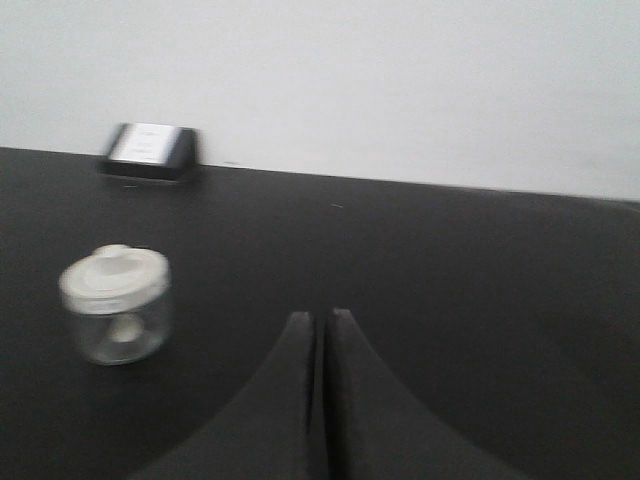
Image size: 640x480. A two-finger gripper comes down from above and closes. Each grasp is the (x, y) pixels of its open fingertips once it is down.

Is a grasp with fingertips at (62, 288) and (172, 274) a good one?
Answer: Yes

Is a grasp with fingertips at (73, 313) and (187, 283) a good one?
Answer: No

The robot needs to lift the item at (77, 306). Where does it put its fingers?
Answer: [[60, 298], [172, 273]]

